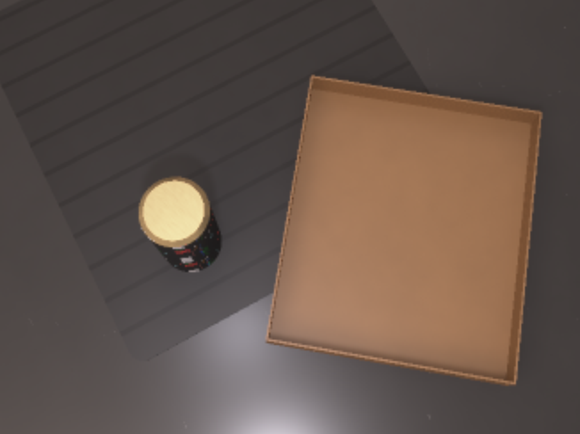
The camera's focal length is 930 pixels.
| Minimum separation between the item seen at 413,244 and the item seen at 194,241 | 5.3 cm |
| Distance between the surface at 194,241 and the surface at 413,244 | 21.8 cm |
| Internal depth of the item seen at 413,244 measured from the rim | 3.0 cm |
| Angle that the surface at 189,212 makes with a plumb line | 90° |
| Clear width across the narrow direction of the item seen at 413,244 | 20.0 cm |
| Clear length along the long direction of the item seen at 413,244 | 22.9 cm |
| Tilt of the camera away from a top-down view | 12° |
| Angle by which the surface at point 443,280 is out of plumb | 90° |
